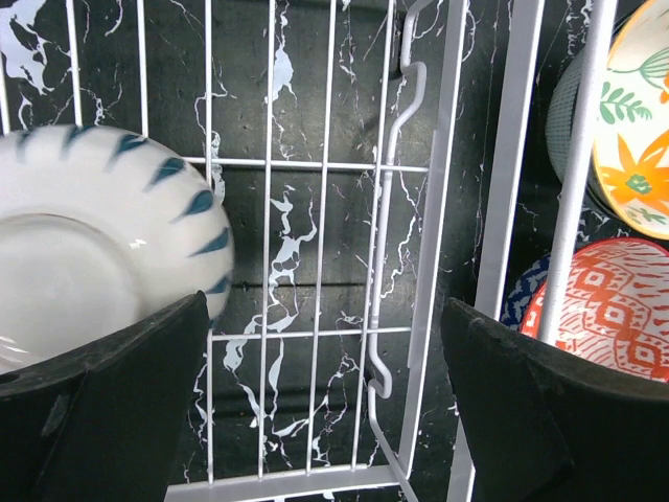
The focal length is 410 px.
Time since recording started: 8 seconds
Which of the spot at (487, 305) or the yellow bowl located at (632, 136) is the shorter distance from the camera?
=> the spot at (487, 305)
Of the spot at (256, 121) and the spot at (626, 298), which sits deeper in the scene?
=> the spot at (626, 298)
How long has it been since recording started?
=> It has been 8 seconds since recording started.
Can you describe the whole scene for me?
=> A gripper is above a white wire rack standing on a dark surface with white marble-like veins. A white plate with blue marks around its rim is on the left, and colourful patterned bowls sit on the right. The gripper's two dark fingers reach in from the bottom of the view.
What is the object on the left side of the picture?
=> A white plate with blue rim marks
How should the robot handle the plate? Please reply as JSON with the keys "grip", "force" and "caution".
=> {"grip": "pinch the rim", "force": "gentle but firm", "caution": "avoid knocking it against the wire rack"}
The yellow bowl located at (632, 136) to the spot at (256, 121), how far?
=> 0.218 metres
